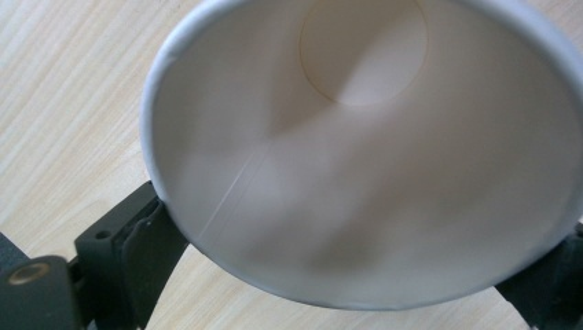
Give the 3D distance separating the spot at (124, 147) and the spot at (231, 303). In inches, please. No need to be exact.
5 in

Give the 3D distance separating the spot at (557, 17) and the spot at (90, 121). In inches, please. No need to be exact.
11 in

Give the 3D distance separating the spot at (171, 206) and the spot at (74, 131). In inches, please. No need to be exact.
6 in

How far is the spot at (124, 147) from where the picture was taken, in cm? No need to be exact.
19 cm

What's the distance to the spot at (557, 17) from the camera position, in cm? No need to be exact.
16 cm

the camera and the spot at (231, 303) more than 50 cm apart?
No

